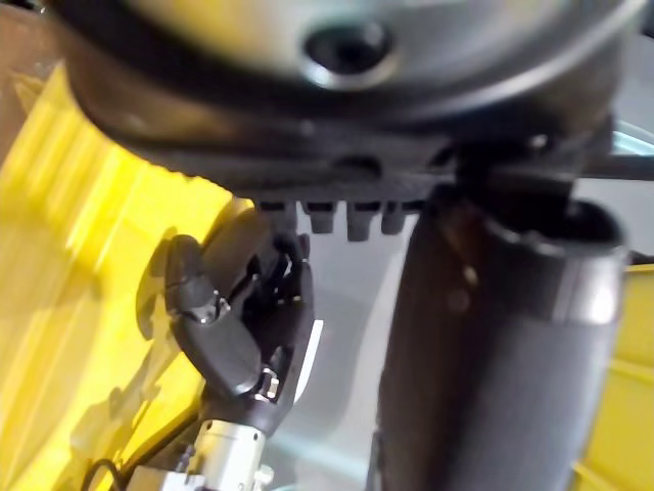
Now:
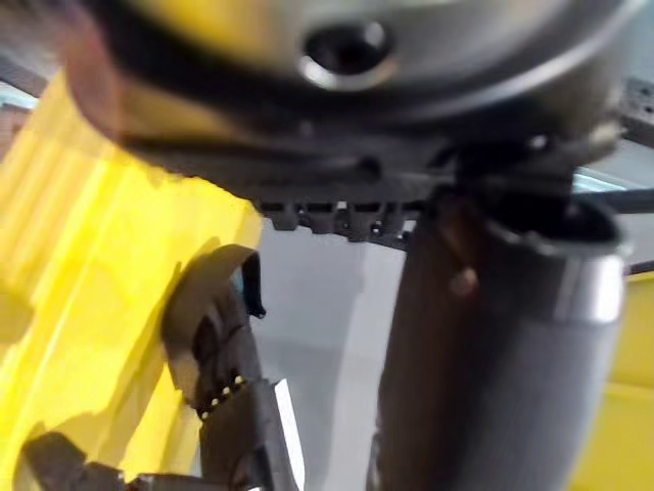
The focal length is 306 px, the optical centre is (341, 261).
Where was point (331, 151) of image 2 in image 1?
on the gripper
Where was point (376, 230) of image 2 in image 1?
on the gripper
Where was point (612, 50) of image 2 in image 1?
on the gripper
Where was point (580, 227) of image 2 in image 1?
on the gripper
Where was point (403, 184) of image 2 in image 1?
on the gripper
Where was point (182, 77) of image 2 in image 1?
on the gripper
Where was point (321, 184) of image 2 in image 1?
on the gripper
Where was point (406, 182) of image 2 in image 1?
on the gripper
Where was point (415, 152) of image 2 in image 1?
on the gripper
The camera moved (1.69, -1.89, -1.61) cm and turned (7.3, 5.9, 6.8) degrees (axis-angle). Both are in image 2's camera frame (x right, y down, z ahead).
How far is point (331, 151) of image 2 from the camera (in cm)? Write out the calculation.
Match in image 1: it moves with the camera, so can't triangulate
Depth: about 5.2 cm
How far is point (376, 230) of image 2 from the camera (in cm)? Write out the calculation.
Match in image 1: it moves with the camera, so can't triangulate
Depth: about 10.8 cm
